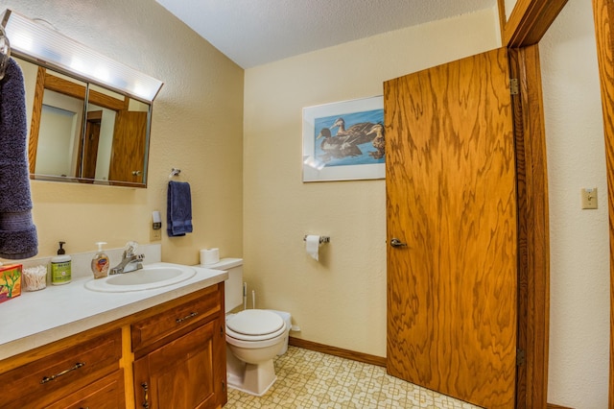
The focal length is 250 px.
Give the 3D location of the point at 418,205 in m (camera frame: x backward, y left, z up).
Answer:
(-1.66, -0.73, -0.01)

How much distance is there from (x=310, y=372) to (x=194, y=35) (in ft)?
8.67

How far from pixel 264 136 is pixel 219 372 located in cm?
181

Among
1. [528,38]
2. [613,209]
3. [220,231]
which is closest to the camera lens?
[613,209]

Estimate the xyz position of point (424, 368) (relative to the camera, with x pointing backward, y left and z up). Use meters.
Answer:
(-1.64, -0.76, -1.06)

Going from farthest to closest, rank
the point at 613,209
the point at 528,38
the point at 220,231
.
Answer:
the point at 220,231, the point at 528,38, the point at 613,209

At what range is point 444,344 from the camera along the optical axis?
1.59 metres

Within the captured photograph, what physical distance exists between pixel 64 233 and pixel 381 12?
7.49 ft

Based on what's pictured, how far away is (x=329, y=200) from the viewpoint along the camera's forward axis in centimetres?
208

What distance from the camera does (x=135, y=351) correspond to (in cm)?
98

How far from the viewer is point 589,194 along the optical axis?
134 centimetres

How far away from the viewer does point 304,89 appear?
2197 millimetres

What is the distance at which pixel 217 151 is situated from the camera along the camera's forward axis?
83.0 inches

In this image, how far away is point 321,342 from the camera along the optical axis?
2.09 metres

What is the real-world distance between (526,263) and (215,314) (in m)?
1.75

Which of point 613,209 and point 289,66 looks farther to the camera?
point 289,66

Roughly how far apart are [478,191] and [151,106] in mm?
2048

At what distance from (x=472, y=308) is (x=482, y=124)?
1.10 m

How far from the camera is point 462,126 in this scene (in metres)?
1.55

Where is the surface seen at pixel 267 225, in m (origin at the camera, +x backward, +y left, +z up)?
(-2.32, 0.36, -0.19)

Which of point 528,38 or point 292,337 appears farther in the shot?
point 292,337

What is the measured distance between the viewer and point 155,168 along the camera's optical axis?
1.64m

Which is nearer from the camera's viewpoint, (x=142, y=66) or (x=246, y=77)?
(x=142, y=66)
